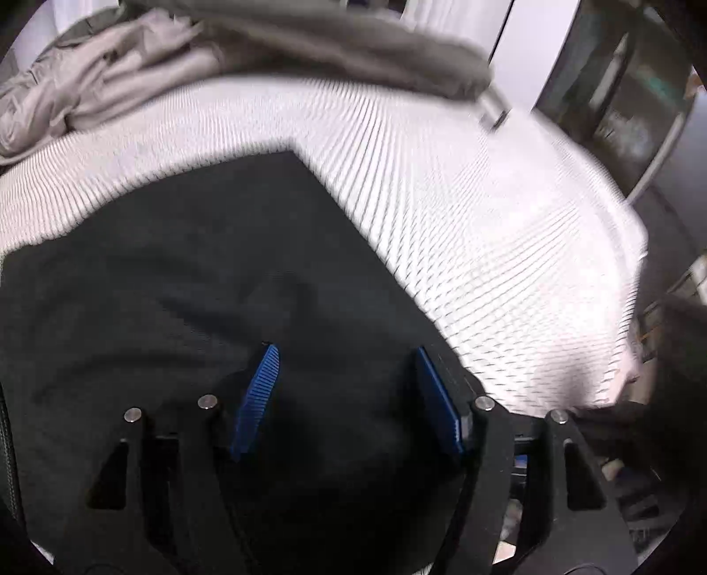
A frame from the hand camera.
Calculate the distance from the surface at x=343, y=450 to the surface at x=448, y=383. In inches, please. 2.1
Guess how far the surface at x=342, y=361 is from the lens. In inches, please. 4.8
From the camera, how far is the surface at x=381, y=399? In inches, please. 4.6
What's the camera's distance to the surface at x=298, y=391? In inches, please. 4.5
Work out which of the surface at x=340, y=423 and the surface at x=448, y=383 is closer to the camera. surface at x=448, y=383
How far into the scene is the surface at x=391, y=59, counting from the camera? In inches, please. 13.2
